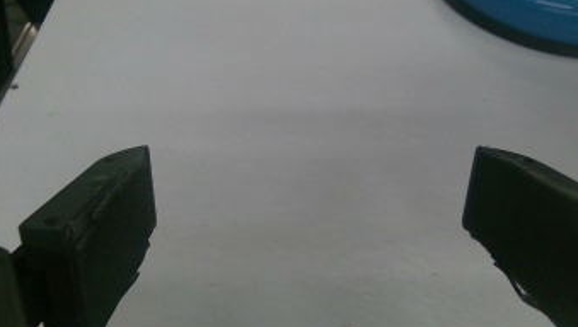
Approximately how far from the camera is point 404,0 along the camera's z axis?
21.6 centimetres

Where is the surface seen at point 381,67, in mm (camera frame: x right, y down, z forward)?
(45, -47, 184)

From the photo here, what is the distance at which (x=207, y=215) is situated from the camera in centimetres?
13.6

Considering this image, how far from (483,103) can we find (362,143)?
6.3 cm

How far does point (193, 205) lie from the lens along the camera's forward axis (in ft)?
0.45

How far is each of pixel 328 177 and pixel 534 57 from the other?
13.2 centimetres

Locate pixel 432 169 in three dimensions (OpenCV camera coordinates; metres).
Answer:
(0.057, 0.002, 0.151)

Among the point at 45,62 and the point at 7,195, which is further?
the point at 45,62

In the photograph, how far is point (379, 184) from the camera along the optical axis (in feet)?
0.48

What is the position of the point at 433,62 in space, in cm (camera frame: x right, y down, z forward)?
(7.2, -5.1, 18.7)

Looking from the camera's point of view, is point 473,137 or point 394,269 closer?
point 394,269

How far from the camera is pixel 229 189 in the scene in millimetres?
142

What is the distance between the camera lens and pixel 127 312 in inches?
4.54

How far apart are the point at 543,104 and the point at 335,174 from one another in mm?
106

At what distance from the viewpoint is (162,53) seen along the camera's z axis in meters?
0.18

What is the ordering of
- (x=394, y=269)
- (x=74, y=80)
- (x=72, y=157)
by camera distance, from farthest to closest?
(x=74, y=80) > (x=72, y=157) > (x=394, y=269)

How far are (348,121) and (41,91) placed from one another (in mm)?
144

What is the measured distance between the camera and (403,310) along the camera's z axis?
12.0 cm

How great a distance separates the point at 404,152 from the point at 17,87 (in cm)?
18.0

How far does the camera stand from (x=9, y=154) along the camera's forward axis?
147 millimetres

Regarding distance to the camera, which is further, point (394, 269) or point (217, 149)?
point (217, 149)

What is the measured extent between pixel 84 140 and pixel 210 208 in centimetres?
6.6

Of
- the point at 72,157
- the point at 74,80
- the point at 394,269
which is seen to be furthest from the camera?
the point at 74,80
